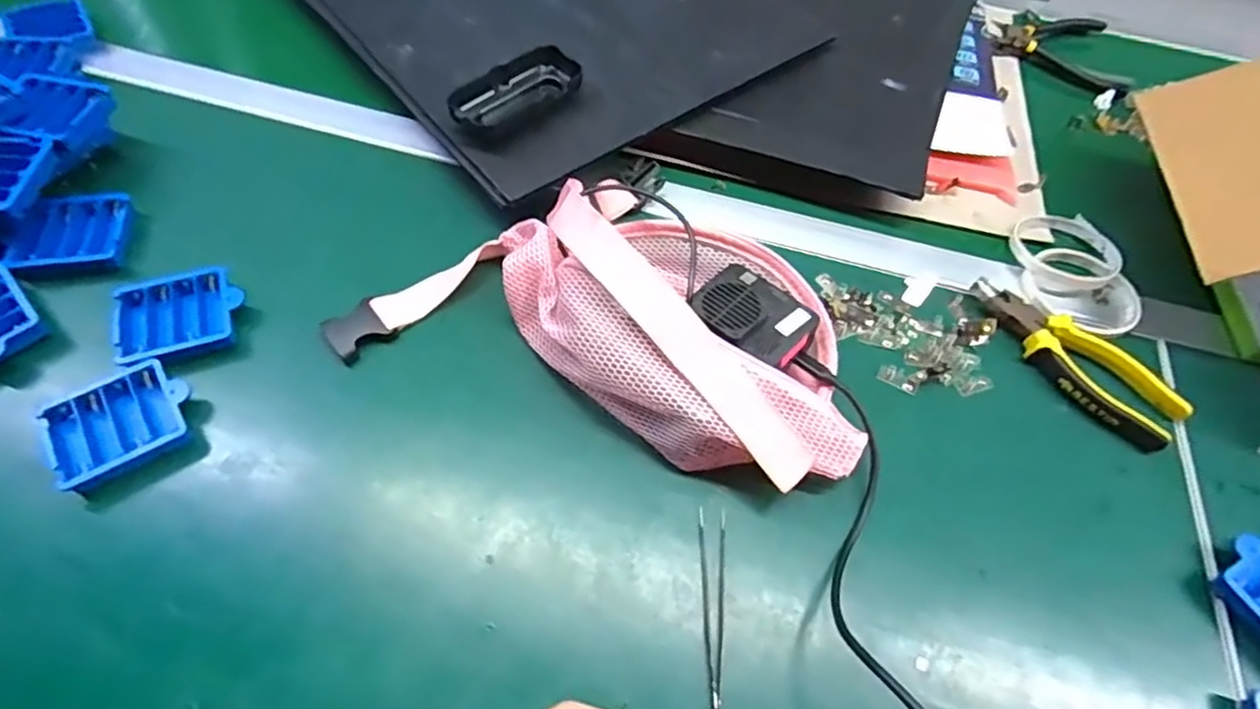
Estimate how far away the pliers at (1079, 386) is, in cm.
46.7
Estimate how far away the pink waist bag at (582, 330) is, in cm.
43.9
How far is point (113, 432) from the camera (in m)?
0.388
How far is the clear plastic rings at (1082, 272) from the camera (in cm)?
51.7
